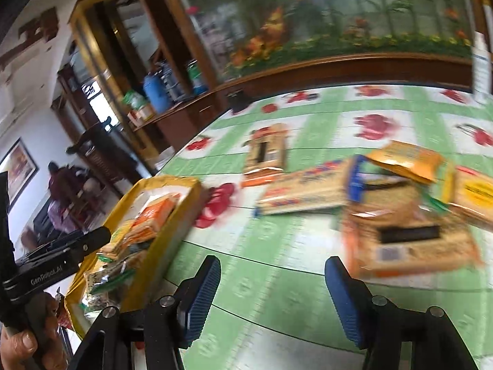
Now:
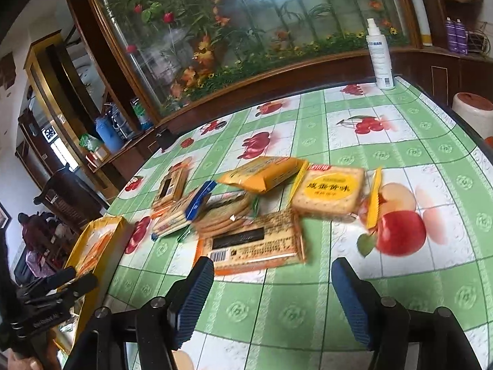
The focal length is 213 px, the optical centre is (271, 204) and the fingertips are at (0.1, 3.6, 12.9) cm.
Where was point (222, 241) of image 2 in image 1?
[391, 235]
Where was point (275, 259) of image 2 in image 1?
[453, 262]
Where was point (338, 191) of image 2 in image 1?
[490, 199]
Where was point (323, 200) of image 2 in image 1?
[480, 206]
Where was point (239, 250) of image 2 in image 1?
[416, 248]
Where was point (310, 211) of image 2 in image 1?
[471, 214]
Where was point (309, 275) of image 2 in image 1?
[473, 282]
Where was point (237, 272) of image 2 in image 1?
[403, 275]
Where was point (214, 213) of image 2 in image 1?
[376, 197]
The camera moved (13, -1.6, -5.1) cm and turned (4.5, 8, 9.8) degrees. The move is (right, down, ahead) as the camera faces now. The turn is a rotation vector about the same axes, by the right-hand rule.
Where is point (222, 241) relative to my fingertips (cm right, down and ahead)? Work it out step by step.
In image 1: (391, 235)
Lens distortion: too large to triangulate
Estimated depth ≈ 21.3 cm
Right of the camera = (x - centre x) × depth / focal length = (222 - 271) × 21.3 / 213 = -4.9 cm
Down from the camera = (y - centre y) × depth / focal length = (241 - 204) × 21.3 / 213 = 3.7 cm
From the fingertips = (right, down, depth) - fingertips = (-4.9, 3.7, 21.3) - (0.1, 3.6, 12.9) = (-5.0, 0.1, 8.4) cm
If I closed now, would that point be between the fingertips? no
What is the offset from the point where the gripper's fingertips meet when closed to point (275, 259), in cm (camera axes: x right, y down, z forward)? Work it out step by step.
In image 1: (453, 262)
Lens distortion: too large to triangulate
Estimated depth ≈ 18.1 cm
Right of the camera = (x - centre x) × depth / focal length = (275 - 271) × 18.1 / 213 = 0.3 cm
Down from the camera = (y - centre y) × depth / focal length = (259 - 204) × 18.1 / 213 = 4.7 cm
From the fingertips = (right, down, depth) - fingertips = (0.3, 4.7, 18.1) - (0.1, 3.6, 12.9) = (0.2, 1.1, 5.2) cm
If I closed now, would that point be between the fingertips? no
